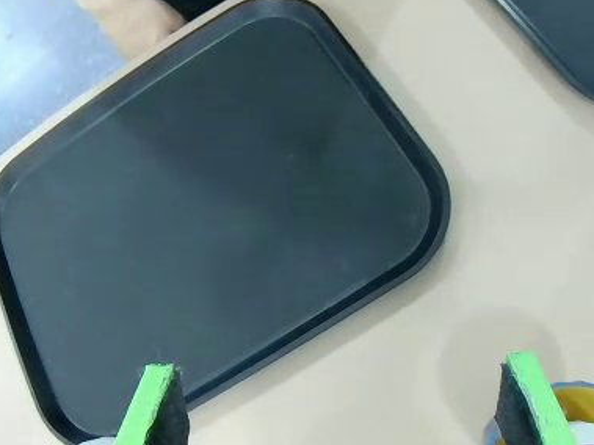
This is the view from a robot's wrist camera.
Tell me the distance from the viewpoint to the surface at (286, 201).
About 0.40 m
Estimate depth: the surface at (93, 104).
About 0.46 m
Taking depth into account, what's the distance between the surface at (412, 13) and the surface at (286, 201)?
About 0.18 m
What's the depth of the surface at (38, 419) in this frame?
About 0.40 m
